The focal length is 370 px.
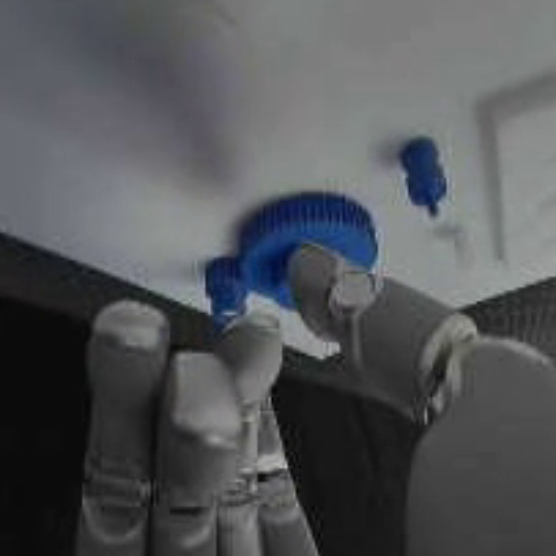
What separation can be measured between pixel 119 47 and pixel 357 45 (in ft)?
0.195

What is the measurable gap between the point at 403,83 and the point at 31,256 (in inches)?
6.14

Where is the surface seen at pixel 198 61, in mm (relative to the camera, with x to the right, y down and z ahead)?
(-21, -46, 93)

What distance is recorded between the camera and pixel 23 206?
0.123 m

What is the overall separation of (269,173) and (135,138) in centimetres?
4.6

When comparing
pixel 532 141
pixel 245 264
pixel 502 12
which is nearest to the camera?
pixel 502 12

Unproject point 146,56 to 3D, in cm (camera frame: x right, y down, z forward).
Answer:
(-3.4, -4.6, 8.9)

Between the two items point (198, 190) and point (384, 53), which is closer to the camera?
point (384, 53)

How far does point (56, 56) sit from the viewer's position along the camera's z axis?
0.082 metres

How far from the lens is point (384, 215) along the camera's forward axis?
0.519 feet

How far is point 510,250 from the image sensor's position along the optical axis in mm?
181

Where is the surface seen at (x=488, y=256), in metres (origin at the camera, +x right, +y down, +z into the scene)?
(0.120, -0.015, 0.194)

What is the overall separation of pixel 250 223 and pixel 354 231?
0.042 m

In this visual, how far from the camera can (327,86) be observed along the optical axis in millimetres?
104

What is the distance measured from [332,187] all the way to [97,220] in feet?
0.298

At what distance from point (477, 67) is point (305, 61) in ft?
0.163

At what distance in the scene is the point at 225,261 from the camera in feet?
0.555

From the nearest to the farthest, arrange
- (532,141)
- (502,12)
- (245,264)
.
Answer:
1. (502,12)
2. (532,141)
3. (245,264)

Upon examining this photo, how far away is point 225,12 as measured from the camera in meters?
0.083

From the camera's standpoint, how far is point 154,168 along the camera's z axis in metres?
0.123

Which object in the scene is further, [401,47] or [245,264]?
[245,264]

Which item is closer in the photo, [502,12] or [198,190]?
[502,12]

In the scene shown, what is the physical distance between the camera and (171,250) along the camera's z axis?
16.4 cm
